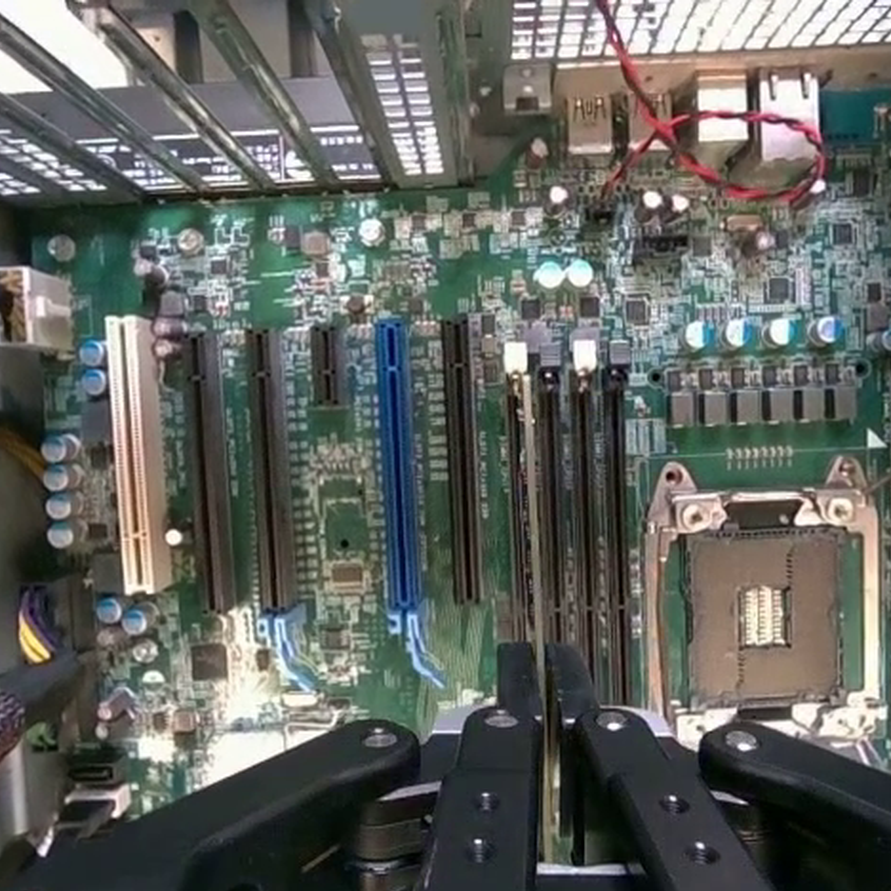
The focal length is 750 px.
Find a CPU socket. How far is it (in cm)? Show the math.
Location: (760, 612)
Opposite edges: (645, 600), (880, 596)
Size in pixels = sqrt((880 - 645)**2 + (600 - 596)**2) = 235 px
Physical size ~ 7.7 cm
Distance from the camera = focal length * physical size / size in pixels = 750 * 7.7 / 235 = 24.6 cm
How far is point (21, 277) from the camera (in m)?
0.217
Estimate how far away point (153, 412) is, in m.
0.238
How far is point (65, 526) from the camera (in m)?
0.237
